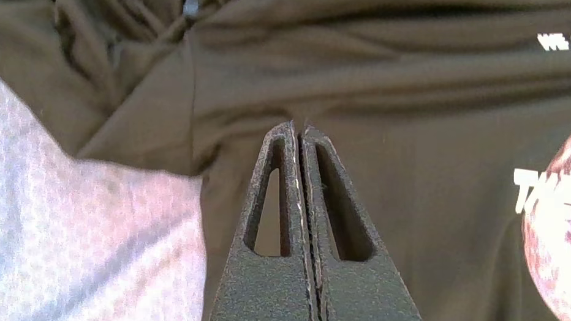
In camera coordinates, the point at (303, 55) has a depth of 0.191 m.
Seen from the camera, the point at (268, 58) lies at a depth of 0.190 m.
The depth of the point at (483, 56) is 0.186 m.
In this image, the depth of the point at (214, 184) is roughly 0.188 m.
Straight-line distance, the point at (303, 55) to the point at (280, 112): 0.030 m.
Along the camera's viewing axis, the point at (280, 112) is 0.186 m out.
By my estimate, the point at (117, 59) is 0.176 m from the camera.
